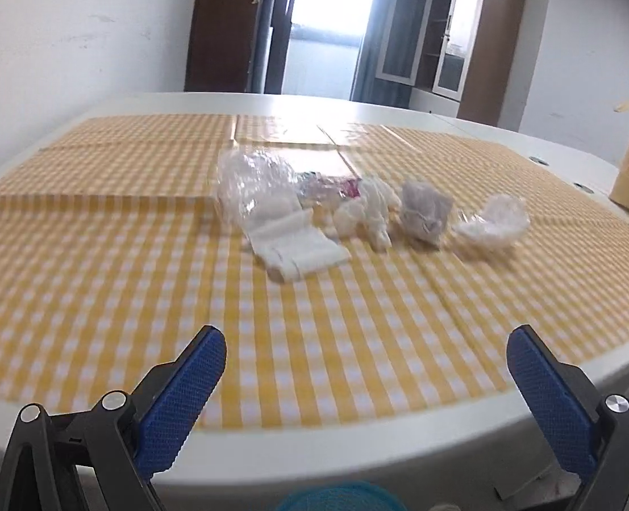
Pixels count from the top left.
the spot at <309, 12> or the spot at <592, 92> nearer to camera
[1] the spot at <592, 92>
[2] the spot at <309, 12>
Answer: 1
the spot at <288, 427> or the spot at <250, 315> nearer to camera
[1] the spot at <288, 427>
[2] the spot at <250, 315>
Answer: 1
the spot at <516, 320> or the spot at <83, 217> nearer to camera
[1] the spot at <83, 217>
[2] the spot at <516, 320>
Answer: 2
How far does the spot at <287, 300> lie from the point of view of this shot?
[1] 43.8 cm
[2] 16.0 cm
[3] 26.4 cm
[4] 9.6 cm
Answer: 3
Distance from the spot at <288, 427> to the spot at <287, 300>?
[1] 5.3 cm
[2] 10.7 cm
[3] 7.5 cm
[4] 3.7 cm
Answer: 2
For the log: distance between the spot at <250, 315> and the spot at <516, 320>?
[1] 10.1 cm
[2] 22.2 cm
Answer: 2
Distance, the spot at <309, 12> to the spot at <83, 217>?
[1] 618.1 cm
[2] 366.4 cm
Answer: 2
